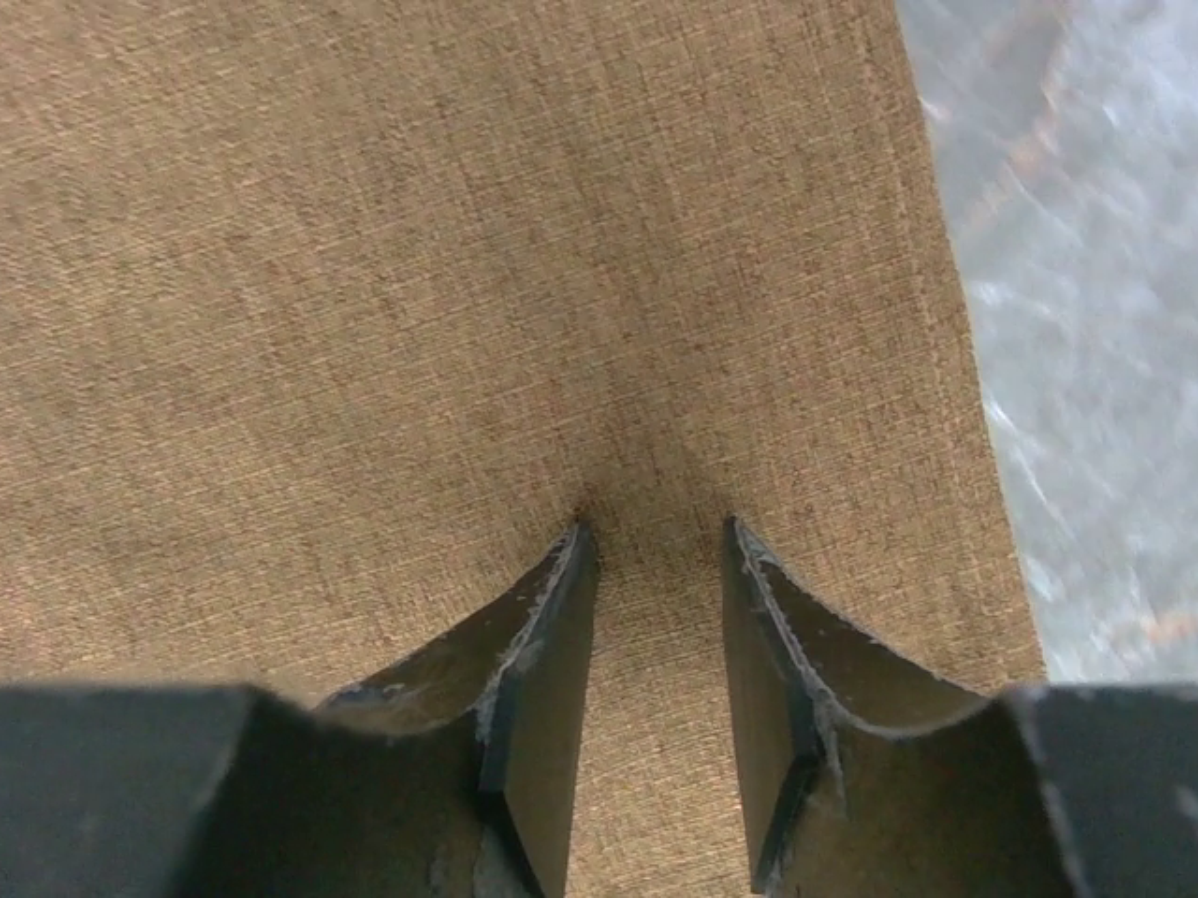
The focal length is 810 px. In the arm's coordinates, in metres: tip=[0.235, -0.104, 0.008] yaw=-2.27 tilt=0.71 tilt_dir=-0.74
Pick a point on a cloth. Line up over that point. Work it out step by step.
Cloth: at (373, 281)
Going straight down, the gripper lands at: (655, 538)
Gap right in the picture ≈ -0.048 m
Gap up in the picture ≈ 0.047 m
Picture right, in the arm's axes = (cos(yaw), sin(yaw)) = (cos(-2.27), sin(-2.27)) = (-0.644, -0.765)
Picture up, in the arm's axes = (-sin(yaw), cos(yaw)) = (0.765, -0.644)
Move = gap right * picture right + gap up * picture up = -0.048 * (-0.644, -0.765) + 0.047 * (0.765, -0.644) = (0.067, 0.006) m
Goal = tip + move = (0.235, -0.104) + (0.067, 0.006) = (0.302, -0.098) m
Length of the move = sqrt(0.067^2 + 0.006^2) = 0.067 m
Lined up already (within 0.02 m)? 0.067 >= 0.02, so no
